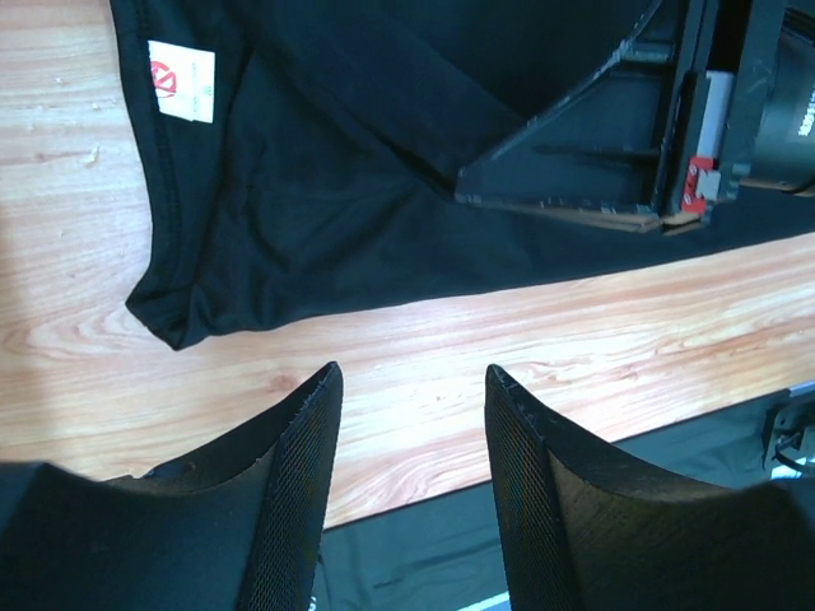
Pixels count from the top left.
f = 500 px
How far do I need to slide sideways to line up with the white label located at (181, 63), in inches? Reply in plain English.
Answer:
The TCP must translate sideways to align with the white label located at (181, 63), by 4.0 in to the left.
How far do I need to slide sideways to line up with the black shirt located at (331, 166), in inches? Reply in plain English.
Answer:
The TCP must translate sideways to align with the black shirt located at (331, 166), by 1.7 in to the left.
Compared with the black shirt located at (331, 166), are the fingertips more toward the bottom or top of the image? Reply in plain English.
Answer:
The fingertips are closer to the bottom edge than the black shirt located at (331, 166).
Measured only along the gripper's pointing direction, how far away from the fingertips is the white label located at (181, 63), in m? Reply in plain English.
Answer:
In the pointing direction, the distance still to close between the jaws and the white label located at (181, 63) is 0.136 m.
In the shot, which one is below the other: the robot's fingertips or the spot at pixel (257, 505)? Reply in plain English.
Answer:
The spot at pixel (257, 505) appears below the robot's fingertips in the shot.
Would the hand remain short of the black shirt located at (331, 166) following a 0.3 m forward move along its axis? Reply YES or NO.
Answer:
NO
